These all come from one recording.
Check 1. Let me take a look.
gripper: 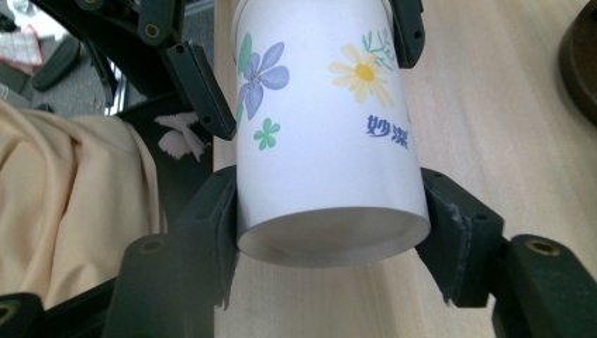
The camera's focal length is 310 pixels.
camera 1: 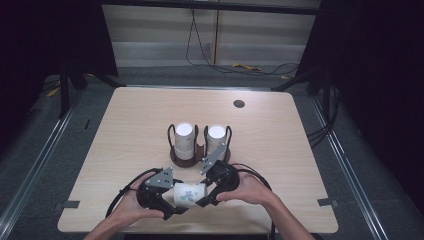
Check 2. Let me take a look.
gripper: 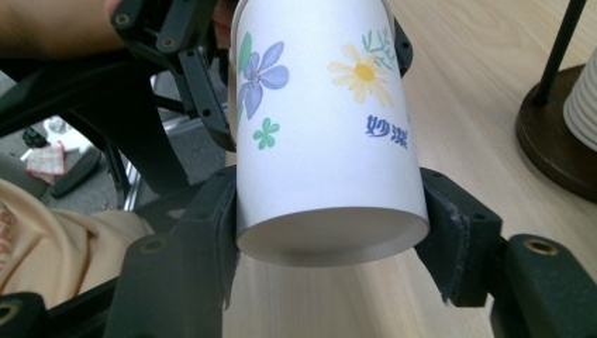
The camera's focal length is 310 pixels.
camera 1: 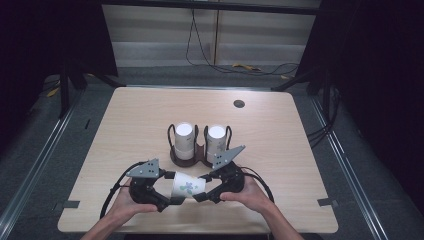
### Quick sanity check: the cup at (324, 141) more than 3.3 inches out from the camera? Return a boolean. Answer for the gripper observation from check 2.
False

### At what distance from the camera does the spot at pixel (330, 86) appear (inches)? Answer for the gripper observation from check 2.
3

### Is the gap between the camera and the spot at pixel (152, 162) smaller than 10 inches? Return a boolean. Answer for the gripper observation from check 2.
False

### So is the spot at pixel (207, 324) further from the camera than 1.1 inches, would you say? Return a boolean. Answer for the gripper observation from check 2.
True

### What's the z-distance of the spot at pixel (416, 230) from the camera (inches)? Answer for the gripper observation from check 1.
3

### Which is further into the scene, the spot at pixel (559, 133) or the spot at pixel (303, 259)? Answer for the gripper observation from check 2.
spot at pixel (559, 133)

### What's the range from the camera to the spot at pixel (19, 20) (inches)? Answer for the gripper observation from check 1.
53

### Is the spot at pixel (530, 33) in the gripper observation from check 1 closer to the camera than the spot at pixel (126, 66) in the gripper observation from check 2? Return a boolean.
True

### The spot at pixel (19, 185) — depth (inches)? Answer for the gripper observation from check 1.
9

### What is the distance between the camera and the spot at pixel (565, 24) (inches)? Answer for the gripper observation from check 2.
6

